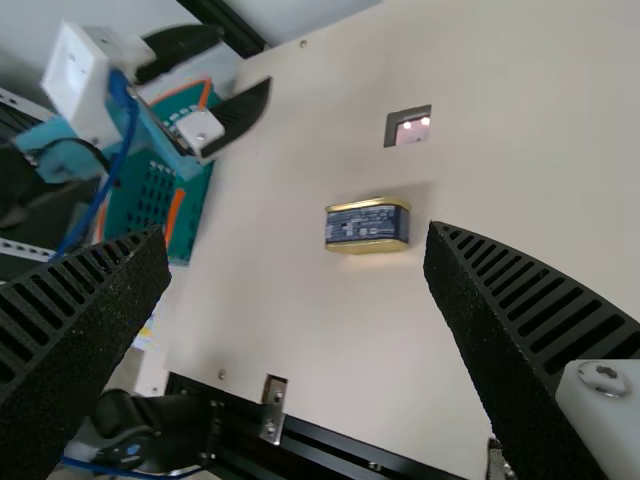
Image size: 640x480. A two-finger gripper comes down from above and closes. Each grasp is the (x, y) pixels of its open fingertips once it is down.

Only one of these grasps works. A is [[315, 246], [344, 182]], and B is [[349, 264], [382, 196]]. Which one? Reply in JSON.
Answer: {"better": "B", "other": "slips"}

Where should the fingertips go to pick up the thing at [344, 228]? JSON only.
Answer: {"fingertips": [[370, 267], [373, 194]]}

